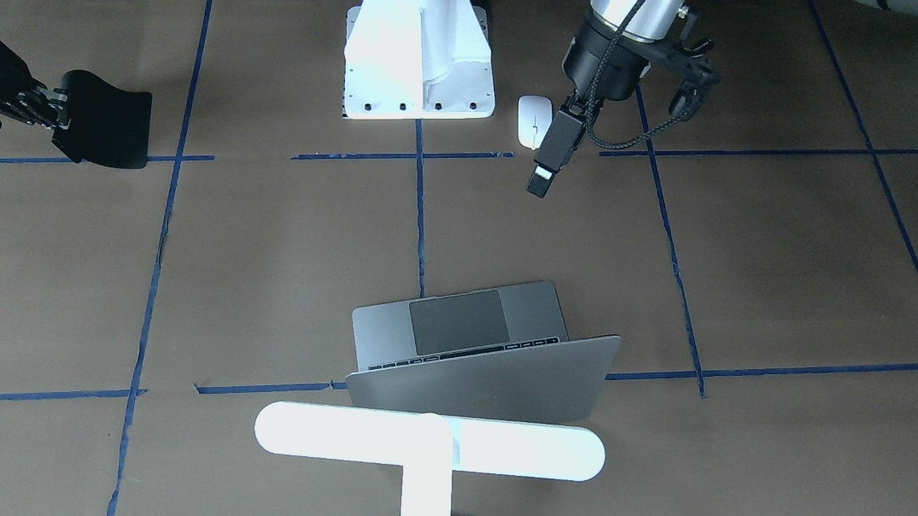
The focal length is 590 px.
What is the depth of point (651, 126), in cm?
104.8
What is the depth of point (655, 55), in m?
0.52
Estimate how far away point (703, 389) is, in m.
0.85
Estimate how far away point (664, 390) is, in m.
0.84
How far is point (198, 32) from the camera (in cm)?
108.7
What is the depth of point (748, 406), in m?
0.84
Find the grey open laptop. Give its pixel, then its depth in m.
(512, 357), 0.641 m
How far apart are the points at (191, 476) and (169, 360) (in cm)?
17.0
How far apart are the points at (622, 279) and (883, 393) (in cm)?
40.3
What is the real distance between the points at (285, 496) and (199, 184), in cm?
52.6
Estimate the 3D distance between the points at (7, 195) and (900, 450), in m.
1.39
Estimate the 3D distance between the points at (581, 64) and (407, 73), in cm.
55.7
